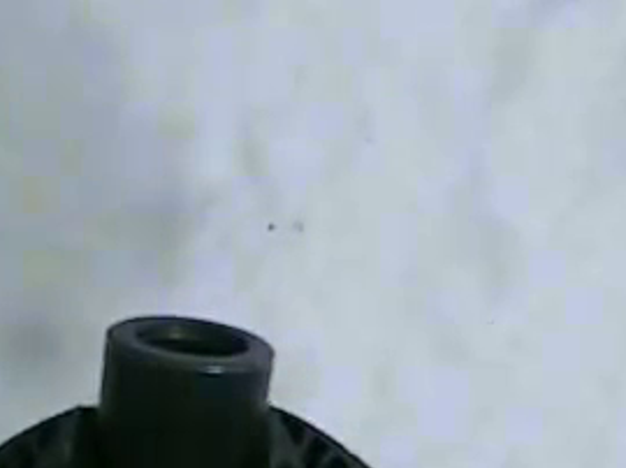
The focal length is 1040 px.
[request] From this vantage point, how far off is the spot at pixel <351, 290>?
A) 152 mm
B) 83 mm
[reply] A)
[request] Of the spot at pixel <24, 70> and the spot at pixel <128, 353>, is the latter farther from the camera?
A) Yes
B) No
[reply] B)
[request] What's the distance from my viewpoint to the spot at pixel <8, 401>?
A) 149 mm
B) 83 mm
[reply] A)
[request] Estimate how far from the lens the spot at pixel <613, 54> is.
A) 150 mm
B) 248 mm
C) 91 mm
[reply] A)
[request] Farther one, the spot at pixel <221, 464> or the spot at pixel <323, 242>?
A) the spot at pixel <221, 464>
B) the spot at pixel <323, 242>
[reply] B)
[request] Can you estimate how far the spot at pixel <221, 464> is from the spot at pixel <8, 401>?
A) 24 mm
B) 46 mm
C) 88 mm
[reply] B)
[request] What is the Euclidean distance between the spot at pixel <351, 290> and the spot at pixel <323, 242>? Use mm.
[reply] 8 mm
